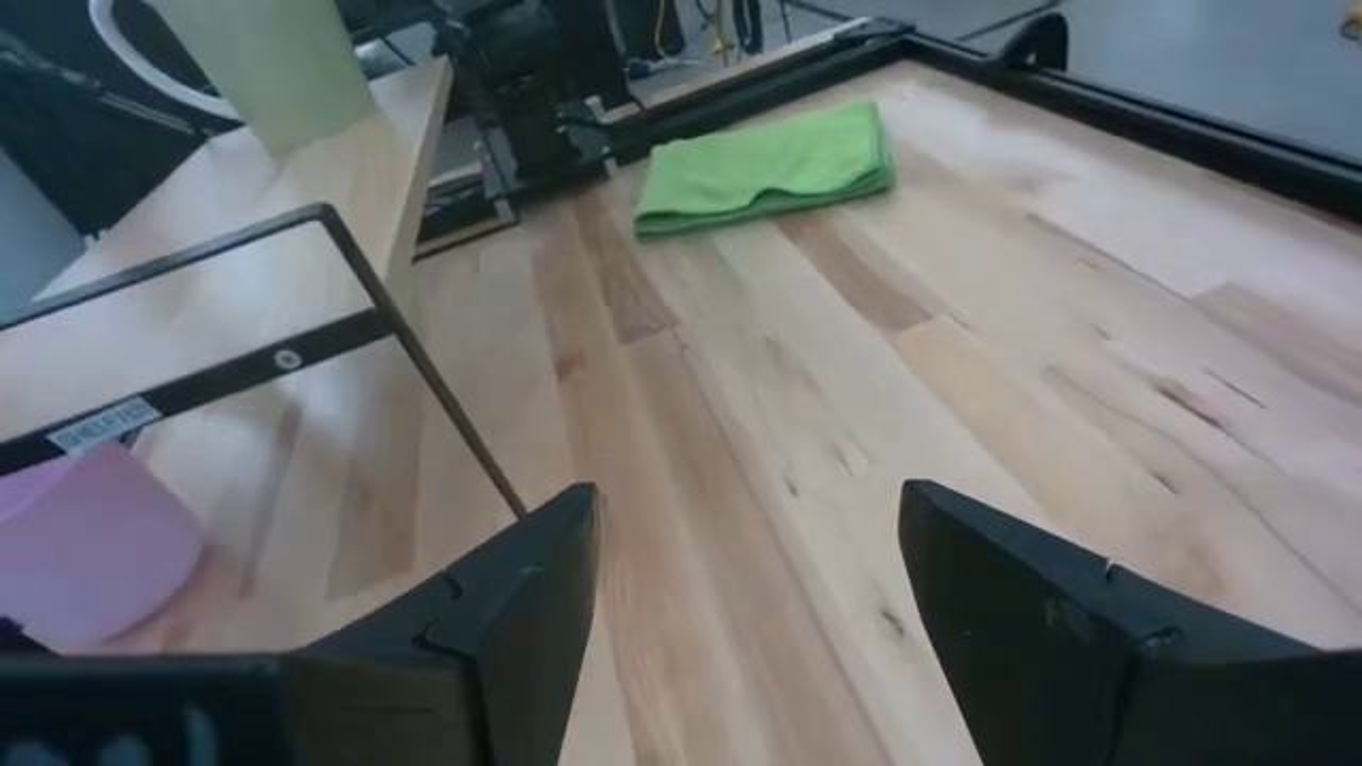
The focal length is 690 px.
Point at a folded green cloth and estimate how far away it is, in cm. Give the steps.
Location: (769, 158)
Endpoints: (636, 198), (885, 143)
Apparent size = √((885 - 636)² + (198 - 143)²) = 255 px
Physical size ≈ 19.1 cm
Distance from the camera = focal length · physical size / apparent size = 690 · 19.1 / 255 = 51.7 cm
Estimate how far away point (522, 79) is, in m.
0.604
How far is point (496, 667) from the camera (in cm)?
6.4
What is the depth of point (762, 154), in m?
0.556
